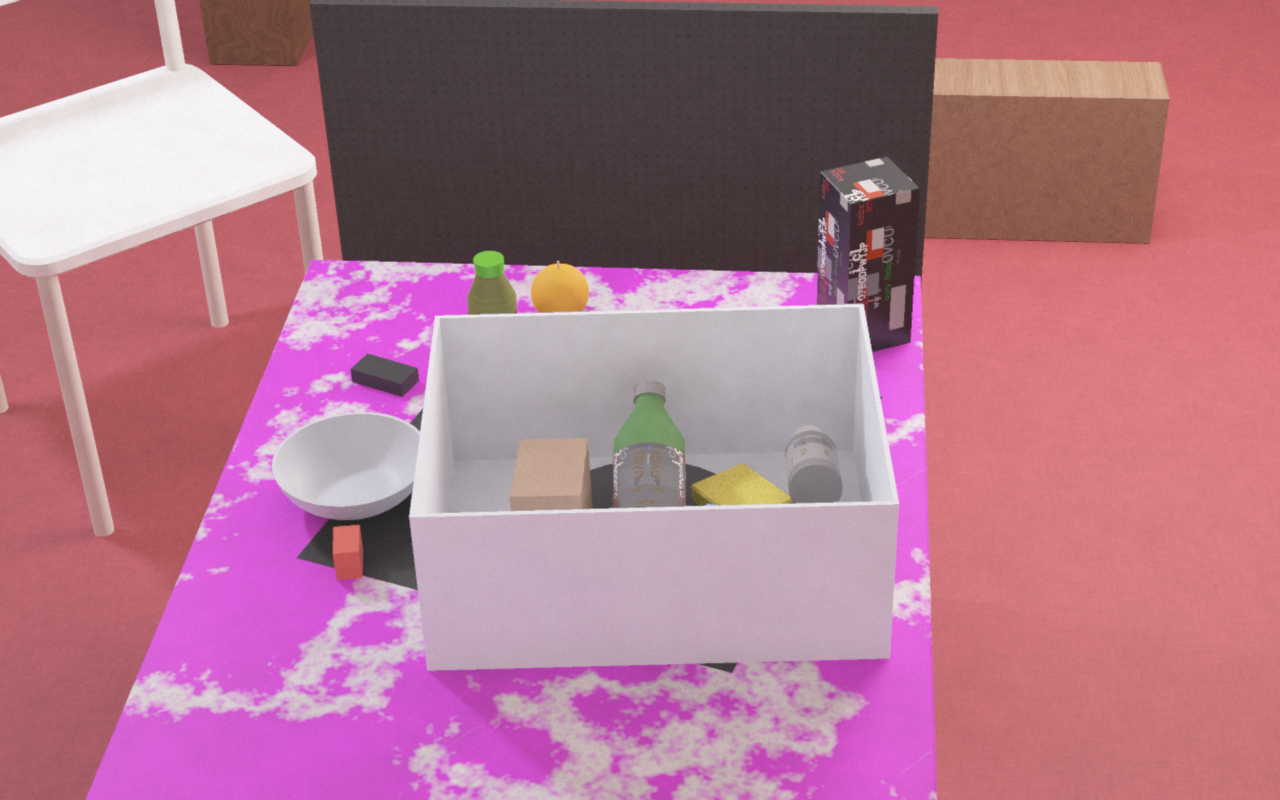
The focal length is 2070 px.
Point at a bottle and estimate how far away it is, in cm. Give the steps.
Position in the image: (812, 467)
Opposite edges: (786, 468), (837, 461)
Size in the image = sqrt((837 - 786)^2 + (468 - 461)^2) = 51 px
True size ≈ 4.6 cm
Depth = focal length * true size / size in the image = 2070 * 4.6 / 51 = 186.7 cm
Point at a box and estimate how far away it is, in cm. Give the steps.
Position in the image: (870, 246)
Opposite edges: (818, 252), (915, 255)
Size in the image = sqrt((915 - 818)^2 + (255 - 252)^2) = 97 px
True size ≈ 10.0 cm
Depth = focal length * true size / size in the image = 2070 * 10.0 / 97 = 213.4 cm
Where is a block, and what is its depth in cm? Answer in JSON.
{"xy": [384, 375], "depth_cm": 213.2}
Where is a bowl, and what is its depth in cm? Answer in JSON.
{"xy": [348, 465], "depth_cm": 202.7}
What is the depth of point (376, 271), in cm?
232.9
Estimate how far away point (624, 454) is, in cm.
186.8
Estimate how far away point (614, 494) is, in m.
1.861
